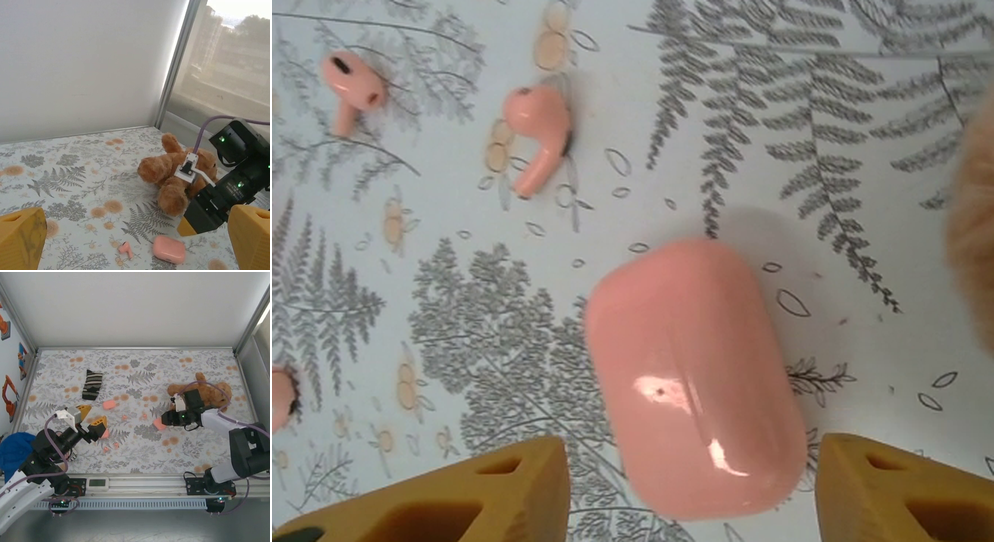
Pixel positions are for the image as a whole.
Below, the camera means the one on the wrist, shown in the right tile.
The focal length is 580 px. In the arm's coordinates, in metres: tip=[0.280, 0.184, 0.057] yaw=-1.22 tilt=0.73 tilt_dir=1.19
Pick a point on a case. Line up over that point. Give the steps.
Case: pixel (696, 373)
Going straight down, the gripper lands at: (761, 427)
Error right in the image ≈ -0.014 m
Error up in the image ≈ 0.009 m
Image right, in the arm's axes = (cos(yaw), sin(yaw)) = (cos(-1.22), sin(-1.22)) = (0.344, -0.939)
Image up, in the arm's axes = (-sin(yaw), cos(yaw)) = (0.939, 0.344)
Move = error right × image right + error up × image up = -0.014 × (0.344, -0.939) + 0.009 × (0.939, 0.344) = (0.004, 0.016) m
New position = tip + move = (0.280, 0.184) + (0.004, 0.016) = (0.284, 0.200) m
Length of the move = √(0.004² + 0.016²) = 0.016 m
Lined up before moving (within 0.02 m)? 0.016 < 0.02, so yes
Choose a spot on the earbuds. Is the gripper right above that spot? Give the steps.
Earbuds: pixel (532, 131)
Going straight down, the gripper lands at: (761, 427)
Error right in the image ≈ -0.069 m
Error up in the image ≈ 0.067 m
Image right, in the arm's axes = (cos(yaw), sin(yaw)) = (cos(-1.22), sin(-1.22)) = (0.344, -0.939)
Image up, in the arm's axes = (-sin(yaw), cos(yaw)) = (0.939, 0.344)
Move = error right × image right + error up × image up = -0.069 × (0.344, -0.939) + 0.067 × (0.939, 0.344) = (0.039, 0.088) m
New position = tip + move = (0.280, 0.184) + (0.039, 0.088) = (0.319, 0.272) m
Length of the move = √(0.039² + 0.088²) = 0.096 m
Lined up (within 0.02 m)? 0.096 ≥ 0.02, so no
